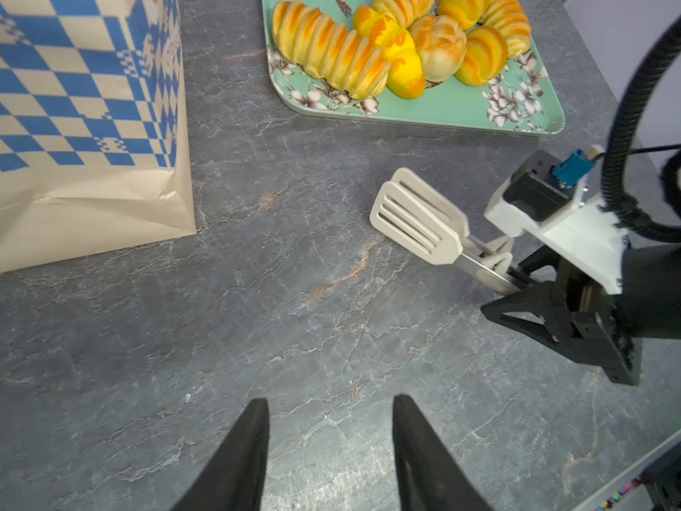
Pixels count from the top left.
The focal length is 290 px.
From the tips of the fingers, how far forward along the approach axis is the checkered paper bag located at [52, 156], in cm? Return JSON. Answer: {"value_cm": 9.0}
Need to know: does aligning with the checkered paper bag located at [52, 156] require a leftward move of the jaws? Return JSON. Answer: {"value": true}
